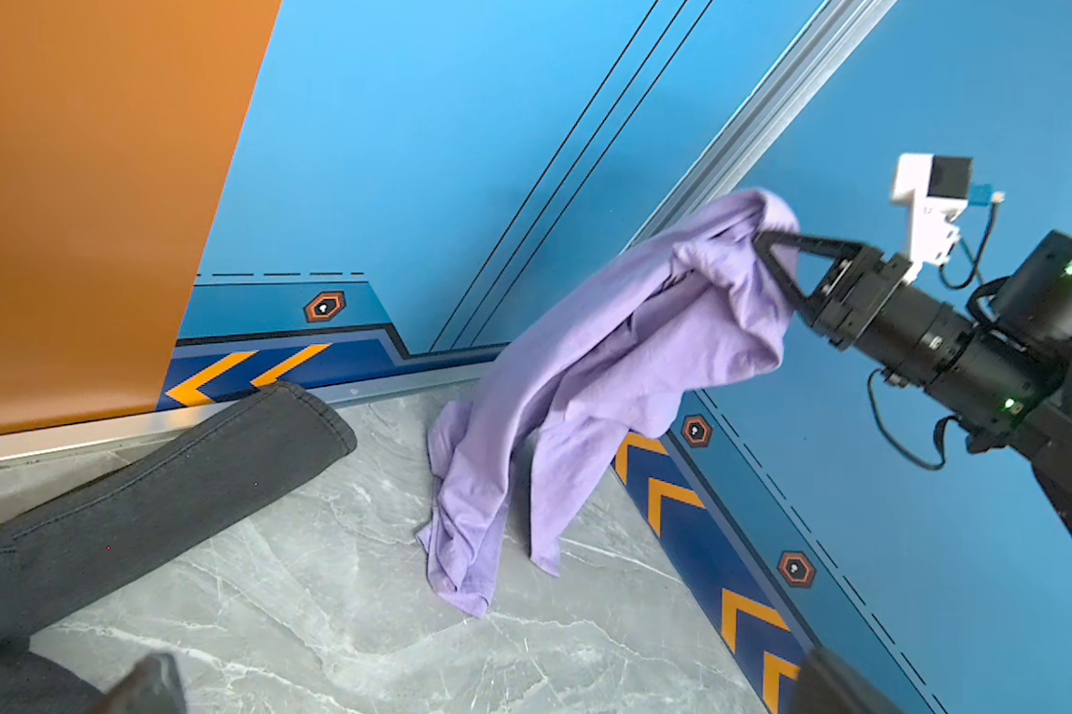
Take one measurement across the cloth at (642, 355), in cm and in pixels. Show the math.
True size ≈ 45.7 cm
Opposite edges: (428, 559), (792, 214)
Size in pixels = sqrt((792 - 428)^2 + (559 - 214)^2) = 502 px
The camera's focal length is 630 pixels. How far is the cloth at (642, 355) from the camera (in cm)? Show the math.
Depth = focal length * true size / size in pixels = 630 * 45.7 / 502 = 57.4 cm
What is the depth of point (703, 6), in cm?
58.9
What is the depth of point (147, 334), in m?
0.530
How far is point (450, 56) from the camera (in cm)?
48.0
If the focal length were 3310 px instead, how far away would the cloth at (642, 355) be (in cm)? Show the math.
Depth = focal length * true size / size in pixels = 3310 * 45.7 / 502 = 301.3 cm
